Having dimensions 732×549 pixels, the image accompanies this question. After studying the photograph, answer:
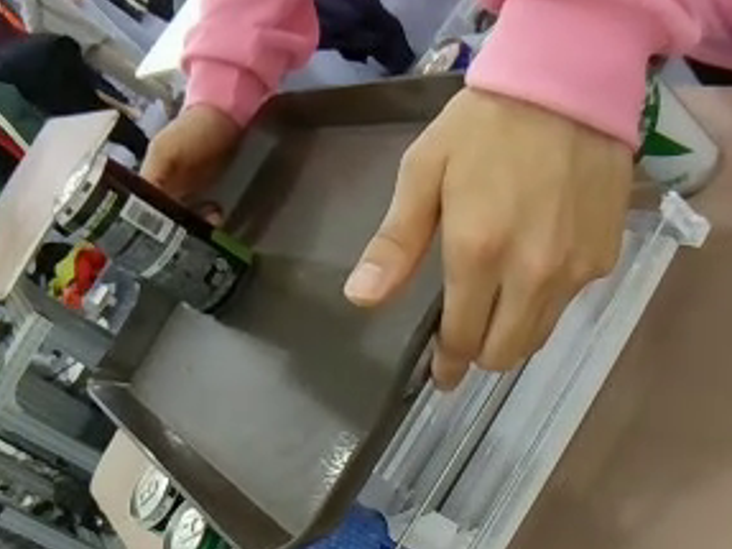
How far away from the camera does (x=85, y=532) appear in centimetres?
281.0

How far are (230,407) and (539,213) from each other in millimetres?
272

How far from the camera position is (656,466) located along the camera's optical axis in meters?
0.514

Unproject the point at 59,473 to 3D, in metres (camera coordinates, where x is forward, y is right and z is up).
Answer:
(2.926, -1.022, -0.648)

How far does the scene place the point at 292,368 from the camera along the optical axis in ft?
1.836

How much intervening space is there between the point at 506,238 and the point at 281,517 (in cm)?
20.0

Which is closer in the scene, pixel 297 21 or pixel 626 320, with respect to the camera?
pixel 626 320

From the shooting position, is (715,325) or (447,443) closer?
(715,325)

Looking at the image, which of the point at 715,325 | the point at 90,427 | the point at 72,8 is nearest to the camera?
the point at 715,325

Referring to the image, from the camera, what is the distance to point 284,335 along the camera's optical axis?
0.588m

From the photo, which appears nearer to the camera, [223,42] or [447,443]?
[447,443]

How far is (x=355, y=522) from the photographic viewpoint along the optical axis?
1.723 ft

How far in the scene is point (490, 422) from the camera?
0.630 m

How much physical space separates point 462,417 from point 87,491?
2.625 metres

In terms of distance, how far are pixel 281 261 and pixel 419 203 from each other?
235mm

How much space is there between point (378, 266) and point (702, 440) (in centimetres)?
22.0

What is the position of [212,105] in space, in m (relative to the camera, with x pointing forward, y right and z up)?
(0.733, -0.121, 0.137)

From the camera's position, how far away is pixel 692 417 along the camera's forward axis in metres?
0.513

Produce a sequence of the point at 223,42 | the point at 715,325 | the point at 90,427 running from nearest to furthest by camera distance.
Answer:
the point at 715,325
the point at 223,42
the point at 90,427

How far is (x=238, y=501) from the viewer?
0.529m

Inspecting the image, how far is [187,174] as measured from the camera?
0.725 m

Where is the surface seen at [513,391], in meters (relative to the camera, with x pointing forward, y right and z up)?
(0.631, 0.102, -0.079)

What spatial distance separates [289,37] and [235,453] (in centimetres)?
34.6
